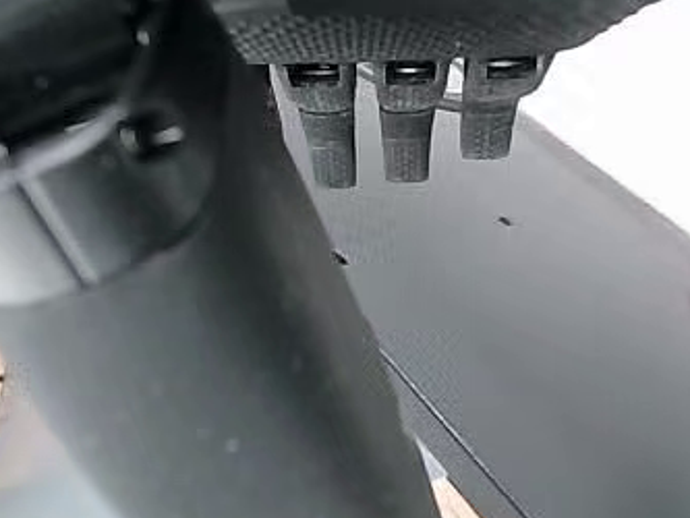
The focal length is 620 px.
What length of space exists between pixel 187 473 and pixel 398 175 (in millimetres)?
125

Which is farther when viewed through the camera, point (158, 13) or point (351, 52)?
point (351, 52)

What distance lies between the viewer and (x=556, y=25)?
0.247 feet

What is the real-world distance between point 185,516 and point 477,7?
0.066 m

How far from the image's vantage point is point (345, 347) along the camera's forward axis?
0.258 ft

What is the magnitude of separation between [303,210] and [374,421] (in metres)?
0.031

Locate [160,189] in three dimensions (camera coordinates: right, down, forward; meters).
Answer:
(-0.017, -0.006, 0.057)

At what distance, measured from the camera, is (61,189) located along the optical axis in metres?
0.053

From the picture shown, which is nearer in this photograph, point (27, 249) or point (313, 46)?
point (27, 249)

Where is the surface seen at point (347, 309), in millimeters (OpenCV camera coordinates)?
(0, 7, 81)

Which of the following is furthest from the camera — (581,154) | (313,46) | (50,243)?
(581,154)

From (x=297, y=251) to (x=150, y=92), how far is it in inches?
0.96

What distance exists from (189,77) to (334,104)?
3.47 inches

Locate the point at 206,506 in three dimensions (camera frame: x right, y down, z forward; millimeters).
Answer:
(-16, 28, 71)

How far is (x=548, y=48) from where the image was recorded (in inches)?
3.32

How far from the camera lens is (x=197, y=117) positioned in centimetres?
5.9

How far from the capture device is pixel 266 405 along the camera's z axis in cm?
6.9

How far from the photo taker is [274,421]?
7.0 centimetres

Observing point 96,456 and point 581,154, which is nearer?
point 96,456

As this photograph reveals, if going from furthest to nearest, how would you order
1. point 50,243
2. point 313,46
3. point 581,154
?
1. point 581,154
2. point 313,46
3. point 50,243

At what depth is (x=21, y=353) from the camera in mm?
62

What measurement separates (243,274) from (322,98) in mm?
80

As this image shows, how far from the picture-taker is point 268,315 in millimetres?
67
